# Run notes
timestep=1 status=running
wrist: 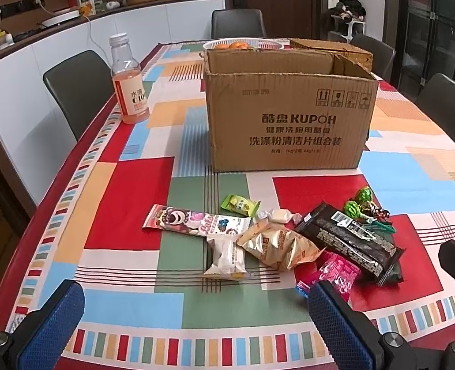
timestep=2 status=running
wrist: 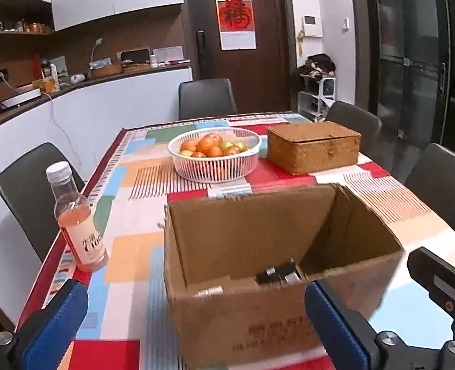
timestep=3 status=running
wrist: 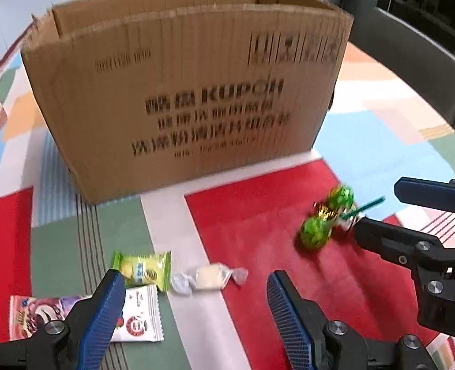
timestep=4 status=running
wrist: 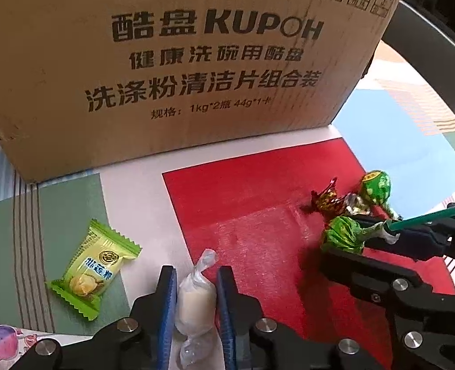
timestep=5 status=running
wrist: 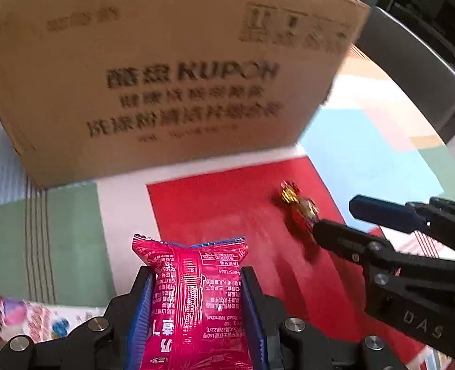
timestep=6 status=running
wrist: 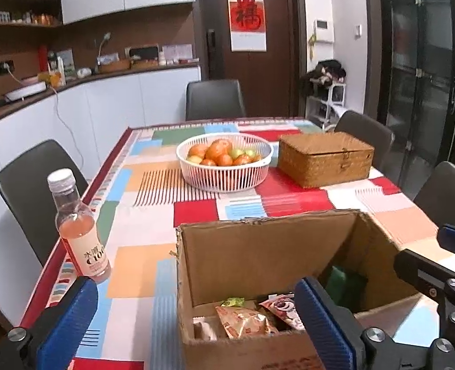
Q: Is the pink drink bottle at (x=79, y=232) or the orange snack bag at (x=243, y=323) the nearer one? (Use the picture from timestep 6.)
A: The orange snack bag is closest.
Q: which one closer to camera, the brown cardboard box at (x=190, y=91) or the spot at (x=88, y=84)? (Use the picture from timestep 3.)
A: That would be the spot at (x=88, y=84).
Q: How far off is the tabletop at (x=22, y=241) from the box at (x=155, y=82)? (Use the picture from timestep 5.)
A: Roughly 5.6 inches in a straight line.
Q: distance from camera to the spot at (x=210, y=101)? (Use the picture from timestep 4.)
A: I'd say 5.5 inches.
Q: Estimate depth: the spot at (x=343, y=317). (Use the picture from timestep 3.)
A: Roughly 6.8 inches from the viewpoint.
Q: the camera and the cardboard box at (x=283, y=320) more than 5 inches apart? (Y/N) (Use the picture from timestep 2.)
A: Y.
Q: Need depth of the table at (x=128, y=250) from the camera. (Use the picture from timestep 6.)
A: Around 18.6 inches.
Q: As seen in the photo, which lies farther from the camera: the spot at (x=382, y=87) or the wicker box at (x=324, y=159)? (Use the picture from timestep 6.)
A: The spot at (x=382, y=87) is the more distant one.
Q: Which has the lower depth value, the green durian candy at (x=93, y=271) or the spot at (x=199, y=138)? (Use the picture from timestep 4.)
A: The green durian candy at (x=93, y=271) is nearer the lens.
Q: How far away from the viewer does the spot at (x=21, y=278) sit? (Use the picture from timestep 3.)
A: About 6.6 inches from the camera.
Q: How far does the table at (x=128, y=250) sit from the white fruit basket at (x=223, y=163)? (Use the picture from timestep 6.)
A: About 11.7 inches.
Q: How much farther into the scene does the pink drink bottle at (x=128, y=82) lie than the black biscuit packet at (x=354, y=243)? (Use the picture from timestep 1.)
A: Around 8.6 inches deeper.
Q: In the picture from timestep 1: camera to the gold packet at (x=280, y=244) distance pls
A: It's about 10.1 inches away.
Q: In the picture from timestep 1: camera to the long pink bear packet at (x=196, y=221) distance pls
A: 12.3 inches.
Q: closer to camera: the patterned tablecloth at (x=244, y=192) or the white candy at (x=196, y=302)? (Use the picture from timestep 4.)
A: The white candy, it seems.
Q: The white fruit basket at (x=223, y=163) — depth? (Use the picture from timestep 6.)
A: 25.2 inches, roughly.
